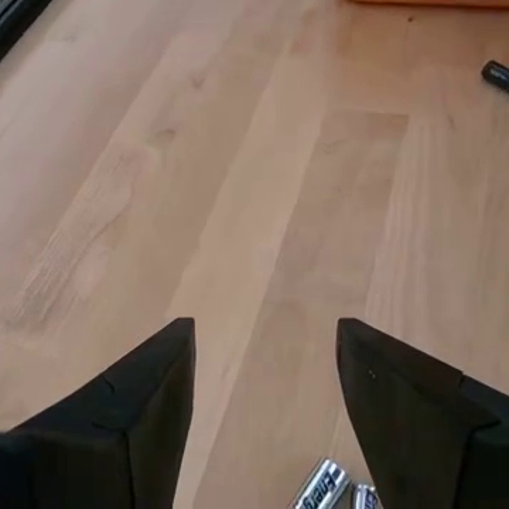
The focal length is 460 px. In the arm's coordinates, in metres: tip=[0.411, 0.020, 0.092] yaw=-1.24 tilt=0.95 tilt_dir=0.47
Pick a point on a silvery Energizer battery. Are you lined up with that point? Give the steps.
Silvery Energizer battery: pixel (324, 487)
Where the gripper would land, going straight down: (306, 433)
Gap right in the image ≈ 0.006 m
Gap up in the image ≈ -0.021 m
Image right, in the arm's axes = (cos(yaw), sin(yaw)) = (cos(-1.24), sin(-1.24)) = (0.325, -0.946)
Image up, in the arm's axes = (-sin(yaw), cos(yaw)) = (0.946, 0.325)
Move = gap right × image right + gap up × image up = 0.006 × (0.325, -0.946) + (-0.021) × (0.946, 0.325) = (-0.018, -0.013) m
Target = tip + move = (0.411, 0.020) + (-0.018, -0.013) = (0.393, 0.007) m
Length of the move = √((-0.018)² + (-0.013)²) = 0.022 m
Lined up (within 0.02 m)? 0.022 ≥ 0.02, so no
